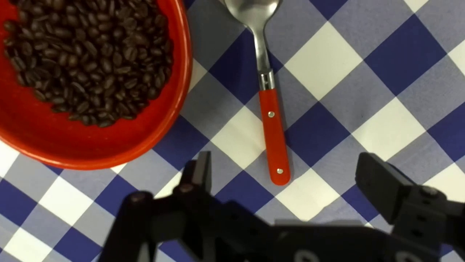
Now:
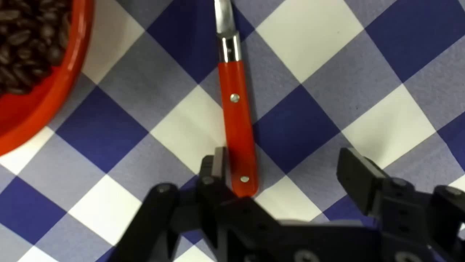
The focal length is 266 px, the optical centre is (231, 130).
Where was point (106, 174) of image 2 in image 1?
[179, 171]
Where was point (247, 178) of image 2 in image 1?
[282, 171]
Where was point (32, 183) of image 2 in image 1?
[127, 180]
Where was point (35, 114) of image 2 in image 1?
[153, 134]
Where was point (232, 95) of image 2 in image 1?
[269, 112]
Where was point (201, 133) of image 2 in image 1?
[246, 139]
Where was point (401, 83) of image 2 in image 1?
[395, 97]
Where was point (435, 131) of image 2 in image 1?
[425, 130]
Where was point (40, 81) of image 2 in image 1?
[141, 110]
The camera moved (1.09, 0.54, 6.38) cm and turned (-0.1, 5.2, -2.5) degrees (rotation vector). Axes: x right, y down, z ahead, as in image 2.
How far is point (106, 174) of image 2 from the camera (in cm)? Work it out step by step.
In image 1: (179, 171)
Lens distortion: small
Without the rotation = (179, 171) rotated by (0.1, -5.2, 2.5) degrees = (152, 169)
Disparity in x = 152 - 106 = 46 px
Pixels from centre = 152 - 231 = -79 px
Depth = (focal length * move right - pixels from centre * move ahead) / disparity = (266 * 1.09 - (-79) * 6.38) / 46 = (289.94 - (-504.02)) / 46 = 793.96 / 46 = 17.3 cm
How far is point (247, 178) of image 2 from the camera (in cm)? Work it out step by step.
In image 1: (282, 171)
Lens distortion: small
Without the rotation = (282, 171) rotated by (0.1, -5.2, 2.5) degrees = (256, 172)
Disparity in x = 256 - 247 = 9 px, too small to triangulate
Depth: about 16.2 cm
